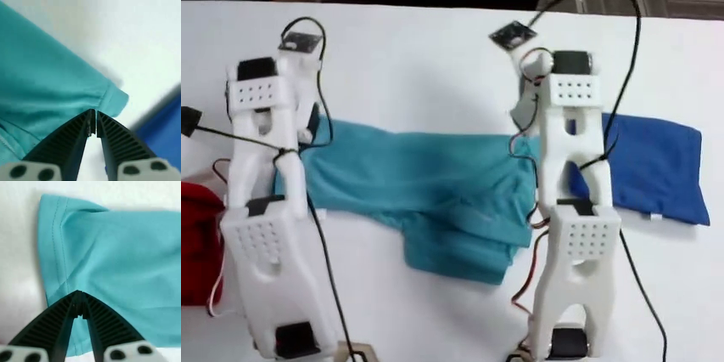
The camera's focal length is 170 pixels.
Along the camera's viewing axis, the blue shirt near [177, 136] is 7 inches out.
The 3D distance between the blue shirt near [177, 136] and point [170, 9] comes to 5 inches.
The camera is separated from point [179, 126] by 7 inches.
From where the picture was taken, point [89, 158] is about 8 inches away.
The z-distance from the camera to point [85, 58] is 6 inches.
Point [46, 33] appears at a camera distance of 6 inches.
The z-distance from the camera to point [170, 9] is 6 inches.
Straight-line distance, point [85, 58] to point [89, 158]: 5 inches.
